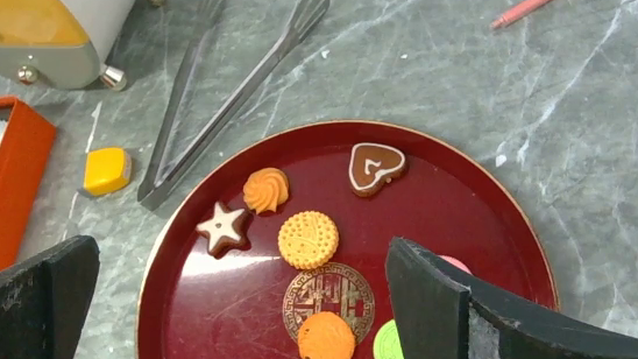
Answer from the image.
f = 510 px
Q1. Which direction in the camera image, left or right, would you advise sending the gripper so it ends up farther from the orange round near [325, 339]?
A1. Left.

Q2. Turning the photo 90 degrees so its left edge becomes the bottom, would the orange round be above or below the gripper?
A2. Above.

